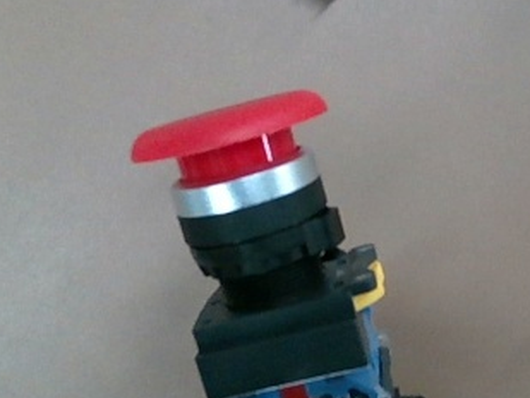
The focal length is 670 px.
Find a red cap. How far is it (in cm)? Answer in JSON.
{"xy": [240, 139], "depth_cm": 12.2}
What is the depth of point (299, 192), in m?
0.13
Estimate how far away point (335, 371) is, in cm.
12.6
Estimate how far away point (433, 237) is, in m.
0.41
